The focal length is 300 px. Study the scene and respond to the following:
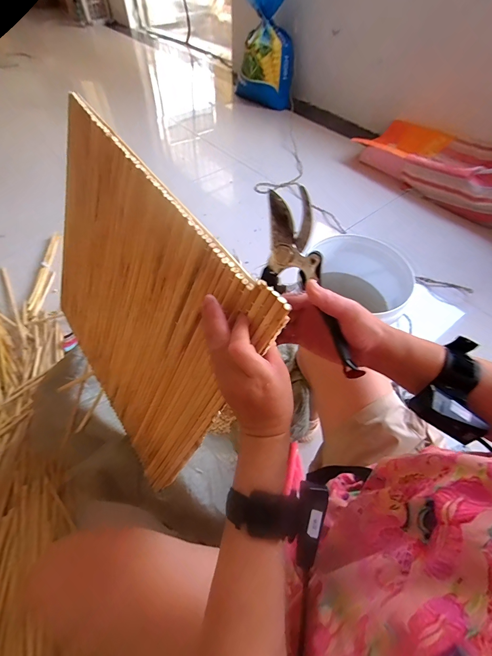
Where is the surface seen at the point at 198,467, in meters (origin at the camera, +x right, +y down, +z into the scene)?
(-0.090, 0.267, 0.574)

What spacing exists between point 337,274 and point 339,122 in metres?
1.868

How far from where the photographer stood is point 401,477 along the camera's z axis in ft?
1.053

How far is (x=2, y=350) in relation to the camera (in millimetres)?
985

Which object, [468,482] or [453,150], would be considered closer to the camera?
[468,482]

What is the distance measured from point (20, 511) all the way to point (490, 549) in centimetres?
93.6

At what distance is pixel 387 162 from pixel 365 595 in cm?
196.0

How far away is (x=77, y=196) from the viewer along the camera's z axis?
0.503 metres

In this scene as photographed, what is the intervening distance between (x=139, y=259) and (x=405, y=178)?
178.2cm

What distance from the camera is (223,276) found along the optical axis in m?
0.308

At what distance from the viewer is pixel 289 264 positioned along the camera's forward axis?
0.310 m

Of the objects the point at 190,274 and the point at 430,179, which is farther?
the point at 430,179

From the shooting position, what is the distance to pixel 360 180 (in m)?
1.883

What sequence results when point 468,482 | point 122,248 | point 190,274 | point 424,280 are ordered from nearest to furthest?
point 468,482, point 190,274, point 122,248, point 424,280

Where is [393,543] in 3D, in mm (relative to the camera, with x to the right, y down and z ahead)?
(135, 197, 275)

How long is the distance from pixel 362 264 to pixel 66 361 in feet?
2.793

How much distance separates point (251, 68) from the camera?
2056 mm

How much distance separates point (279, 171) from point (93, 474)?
1.775 metres

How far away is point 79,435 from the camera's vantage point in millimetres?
586

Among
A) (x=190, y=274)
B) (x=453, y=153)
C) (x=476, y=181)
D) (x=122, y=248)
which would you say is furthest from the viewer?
(x=453, y=153)

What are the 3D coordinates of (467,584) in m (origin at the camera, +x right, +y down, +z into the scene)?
(0.141, 0.163, 0.192)

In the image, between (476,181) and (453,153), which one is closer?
(476,181)

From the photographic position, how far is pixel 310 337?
1.205 feet
